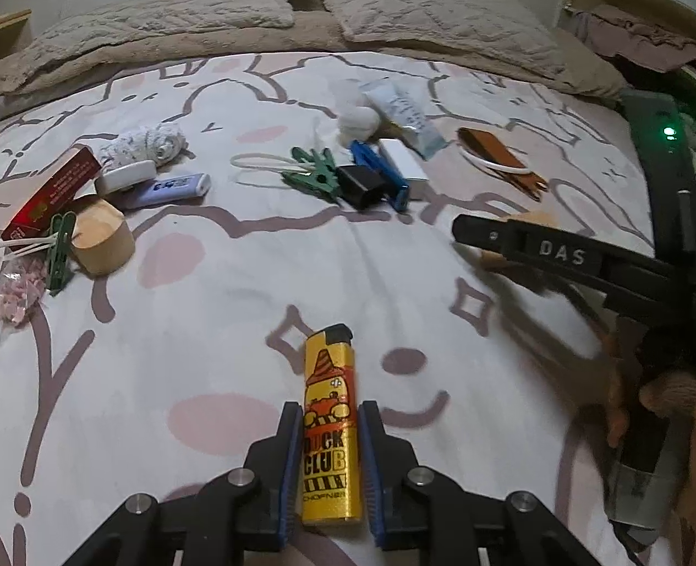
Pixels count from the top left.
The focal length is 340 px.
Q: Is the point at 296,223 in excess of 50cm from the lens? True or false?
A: False.
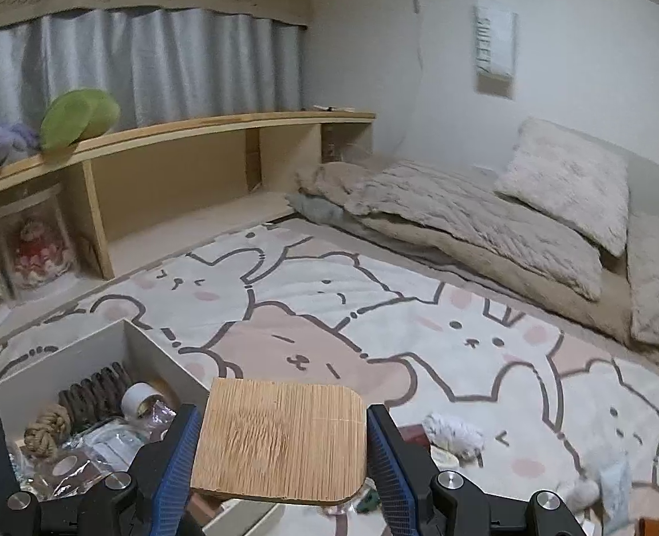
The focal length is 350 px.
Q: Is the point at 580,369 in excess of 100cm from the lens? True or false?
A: False.
